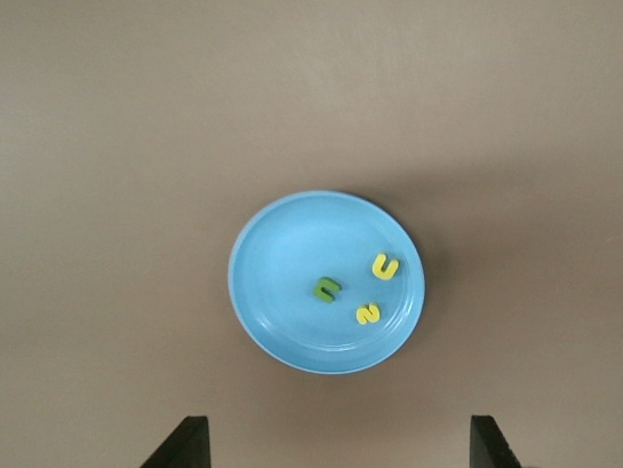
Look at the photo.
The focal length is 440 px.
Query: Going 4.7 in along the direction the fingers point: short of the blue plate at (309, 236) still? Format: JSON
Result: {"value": true}
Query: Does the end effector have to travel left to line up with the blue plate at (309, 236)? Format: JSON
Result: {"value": true}
